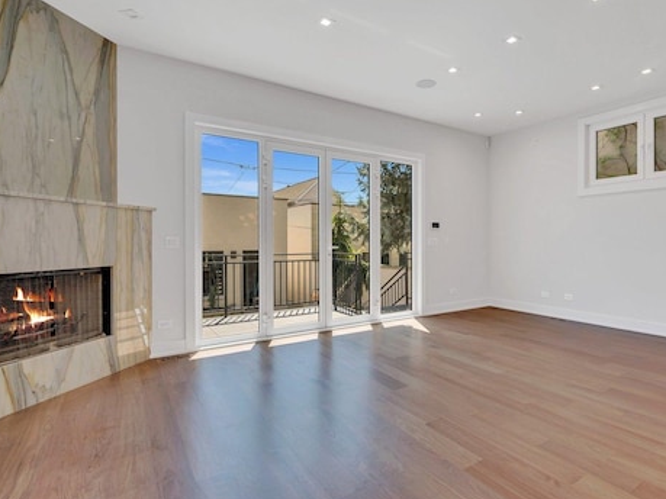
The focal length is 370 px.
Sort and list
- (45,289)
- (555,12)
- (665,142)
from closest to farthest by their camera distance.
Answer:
1. (555,12)
2. (45,289)
3. (665,142)

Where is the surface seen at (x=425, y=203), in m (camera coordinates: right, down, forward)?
(1.52, -0.74, 5.81)

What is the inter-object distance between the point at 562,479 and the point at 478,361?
1828 mm

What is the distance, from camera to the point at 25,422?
2.82m

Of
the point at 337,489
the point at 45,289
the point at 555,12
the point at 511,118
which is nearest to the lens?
the point at 337,489

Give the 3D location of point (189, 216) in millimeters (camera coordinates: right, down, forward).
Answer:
(-1493, -360, 4204)

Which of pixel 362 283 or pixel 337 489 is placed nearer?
pixel 337 489

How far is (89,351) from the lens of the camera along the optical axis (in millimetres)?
3540

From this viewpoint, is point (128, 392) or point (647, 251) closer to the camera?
point (128, 392)

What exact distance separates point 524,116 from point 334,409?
5.09 metres

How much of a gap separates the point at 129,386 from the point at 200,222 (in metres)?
1.72

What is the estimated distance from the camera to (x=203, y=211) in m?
4.34

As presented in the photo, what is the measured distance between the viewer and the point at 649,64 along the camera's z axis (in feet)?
11.6

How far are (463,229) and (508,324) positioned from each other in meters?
1.84

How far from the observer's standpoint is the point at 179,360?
398cm

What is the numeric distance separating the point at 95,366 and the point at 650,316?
617 cm

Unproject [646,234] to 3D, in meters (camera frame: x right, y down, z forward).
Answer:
(4.10, -0.20, 4.37)

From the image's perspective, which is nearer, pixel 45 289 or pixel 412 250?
pixel 45 289

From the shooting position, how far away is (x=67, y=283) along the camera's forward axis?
3.51 metres

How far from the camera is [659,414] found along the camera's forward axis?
235 centimetres

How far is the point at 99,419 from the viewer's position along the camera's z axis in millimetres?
2769

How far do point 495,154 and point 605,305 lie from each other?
3102mm

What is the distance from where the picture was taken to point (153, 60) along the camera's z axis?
4045mm
